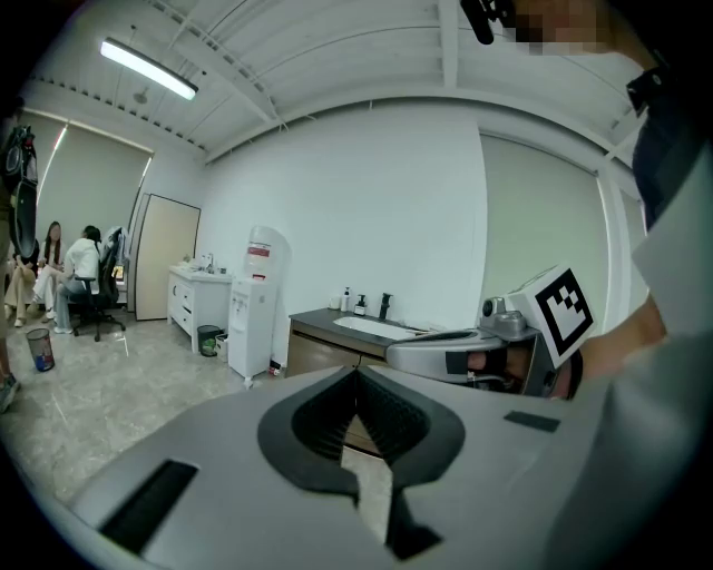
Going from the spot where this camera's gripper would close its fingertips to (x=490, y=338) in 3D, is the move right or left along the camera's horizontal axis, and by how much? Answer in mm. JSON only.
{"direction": "right", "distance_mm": 115}

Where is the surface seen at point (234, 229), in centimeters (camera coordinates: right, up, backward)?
(-148.4, 65.8, -175.9)

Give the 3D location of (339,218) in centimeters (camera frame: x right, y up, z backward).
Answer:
(-13.0, 51.8, -129.3)

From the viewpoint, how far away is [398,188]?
1.15 metres

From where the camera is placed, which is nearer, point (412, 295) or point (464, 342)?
point (464, 342)

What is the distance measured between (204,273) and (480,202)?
2643 mm

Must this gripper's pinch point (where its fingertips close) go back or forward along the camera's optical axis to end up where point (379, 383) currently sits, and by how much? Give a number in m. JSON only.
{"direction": "back", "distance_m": 0.030}

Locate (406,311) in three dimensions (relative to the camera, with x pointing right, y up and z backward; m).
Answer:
(0.344, -0.190, -1.108)

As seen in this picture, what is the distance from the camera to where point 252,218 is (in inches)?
64.98

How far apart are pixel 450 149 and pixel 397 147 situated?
1.429 feet

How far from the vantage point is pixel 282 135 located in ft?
5.32

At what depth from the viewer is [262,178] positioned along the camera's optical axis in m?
1.66

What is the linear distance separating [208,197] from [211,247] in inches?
41.31

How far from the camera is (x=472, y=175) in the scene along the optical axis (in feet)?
3.17

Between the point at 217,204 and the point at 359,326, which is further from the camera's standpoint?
the point at 217,204

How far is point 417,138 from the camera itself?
3.629 ft

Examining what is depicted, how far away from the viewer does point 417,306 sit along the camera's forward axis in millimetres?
1085

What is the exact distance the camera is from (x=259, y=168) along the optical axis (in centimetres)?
169.8

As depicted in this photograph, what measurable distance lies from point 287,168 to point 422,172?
1358mm

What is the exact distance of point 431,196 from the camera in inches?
42.09

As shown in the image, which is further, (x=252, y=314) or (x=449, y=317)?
(x=252, y=314)

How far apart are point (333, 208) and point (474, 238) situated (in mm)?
1080

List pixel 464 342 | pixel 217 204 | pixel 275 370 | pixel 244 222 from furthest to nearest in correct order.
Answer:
pixel 217 204 > pixel 244 222 > pixel 275 370 > pixel 464 342

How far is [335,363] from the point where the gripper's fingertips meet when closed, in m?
0.73

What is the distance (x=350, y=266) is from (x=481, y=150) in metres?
1.43

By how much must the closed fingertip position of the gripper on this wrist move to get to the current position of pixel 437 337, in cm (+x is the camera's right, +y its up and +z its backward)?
(8.6, -1.0, -6.8)

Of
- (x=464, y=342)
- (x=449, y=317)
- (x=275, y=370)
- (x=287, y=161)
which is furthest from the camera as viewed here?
(x=287, y=161)
